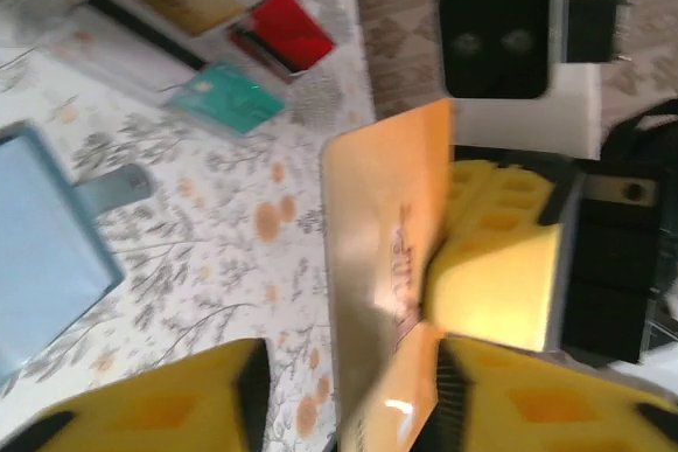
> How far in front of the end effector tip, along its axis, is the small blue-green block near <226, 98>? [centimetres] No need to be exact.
28 cm
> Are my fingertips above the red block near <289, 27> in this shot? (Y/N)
N
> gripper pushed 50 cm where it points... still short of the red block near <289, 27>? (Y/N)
N
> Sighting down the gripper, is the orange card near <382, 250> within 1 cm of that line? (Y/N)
N
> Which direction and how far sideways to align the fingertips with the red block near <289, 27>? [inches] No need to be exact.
left: 2 in
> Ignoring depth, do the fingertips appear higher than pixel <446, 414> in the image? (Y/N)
Y
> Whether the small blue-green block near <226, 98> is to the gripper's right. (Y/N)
N
